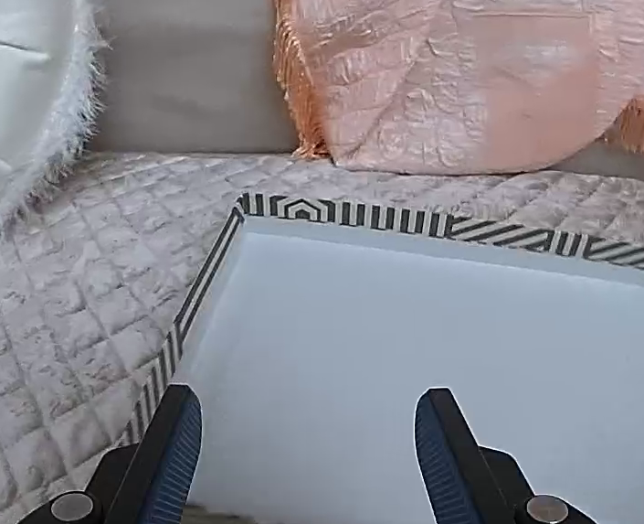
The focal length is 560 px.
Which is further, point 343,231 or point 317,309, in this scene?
point 343,231

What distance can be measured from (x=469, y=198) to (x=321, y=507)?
0.293 m

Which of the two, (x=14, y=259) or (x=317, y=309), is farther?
(x=14, y=259)

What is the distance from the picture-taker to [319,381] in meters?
0.315

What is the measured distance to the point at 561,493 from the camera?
25.7cm

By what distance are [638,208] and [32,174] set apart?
517mm

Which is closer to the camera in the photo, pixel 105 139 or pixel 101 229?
pixel 101 229

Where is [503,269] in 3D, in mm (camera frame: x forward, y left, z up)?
(383, -128, -5)

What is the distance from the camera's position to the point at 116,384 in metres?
0.319

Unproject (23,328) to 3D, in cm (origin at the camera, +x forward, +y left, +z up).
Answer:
(34.7, 20.5, -4.5)

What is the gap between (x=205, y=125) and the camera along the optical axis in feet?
1.749

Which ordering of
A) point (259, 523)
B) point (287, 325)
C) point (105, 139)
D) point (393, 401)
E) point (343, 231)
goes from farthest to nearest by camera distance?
1. point (105, 139)
2. point (343, 231)
3. point (287, 325)
4. point (393, 401)
5. point (259, 523)

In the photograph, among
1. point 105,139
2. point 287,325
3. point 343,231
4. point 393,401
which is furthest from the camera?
point 105,139

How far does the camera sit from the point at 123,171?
0.509 meters

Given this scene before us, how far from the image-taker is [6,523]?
0.791ft

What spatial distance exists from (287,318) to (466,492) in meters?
0.272

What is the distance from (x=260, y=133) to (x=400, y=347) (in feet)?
0.928

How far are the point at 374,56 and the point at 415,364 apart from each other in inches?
10.31

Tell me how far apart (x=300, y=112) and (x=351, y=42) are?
7.7cm

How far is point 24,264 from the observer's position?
0.395m

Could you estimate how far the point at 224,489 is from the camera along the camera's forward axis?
263mm

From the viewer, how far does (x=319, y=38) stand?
0.423m

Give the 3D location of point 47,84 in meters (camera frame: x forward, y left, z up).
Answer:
(0.378, 0.208, 0.136)
